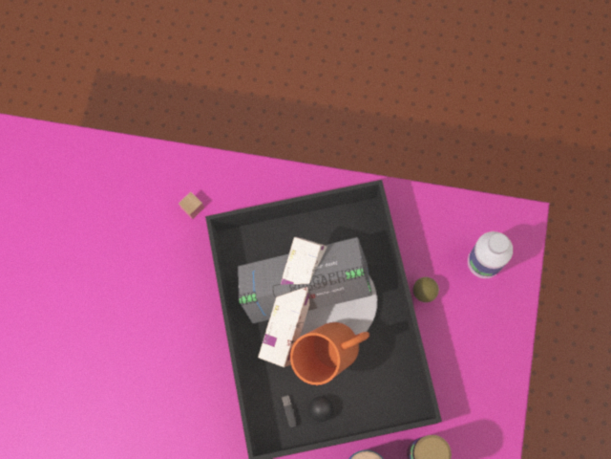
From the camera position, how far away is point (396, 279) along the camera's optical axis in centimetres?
136.3

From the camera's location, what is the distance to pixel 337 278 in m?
1.244

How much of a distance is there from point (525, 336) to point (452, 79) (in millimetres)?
1063

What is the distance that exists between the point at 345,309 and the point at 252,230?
8.31 inches

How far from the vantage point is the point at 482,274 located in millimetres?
1341

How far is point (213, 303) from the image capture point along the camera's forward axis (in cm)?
136.5

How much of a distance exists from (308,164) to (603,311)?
1.007m

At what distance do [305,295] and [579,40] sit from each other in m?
1.391

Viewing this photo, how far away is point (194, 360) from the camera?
1.340m

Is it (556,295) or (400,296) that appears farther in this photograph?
(556,295)

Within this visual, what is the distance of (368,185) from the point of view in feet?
4.380

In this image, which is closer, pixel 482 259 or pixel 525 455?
pixel 482 259

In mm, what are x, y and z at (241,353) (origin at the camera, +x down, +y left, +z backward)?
(206, 107, -1337)

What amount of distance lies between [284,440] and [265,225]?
0.363 m

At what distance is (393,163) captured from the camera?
2156 millimetres

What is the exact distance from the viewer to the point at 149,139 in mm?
1453

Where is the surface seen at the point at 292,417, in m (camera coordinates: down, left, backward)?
(0.301, 0.021, -1.292)

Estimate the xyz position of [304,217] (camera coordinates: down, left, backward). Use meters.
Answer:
(-0.021, 0.003, -1.399)

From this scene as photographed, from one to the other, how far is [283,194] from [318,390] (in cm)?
34.5

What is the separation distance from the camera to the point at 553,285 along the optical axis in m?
2.050
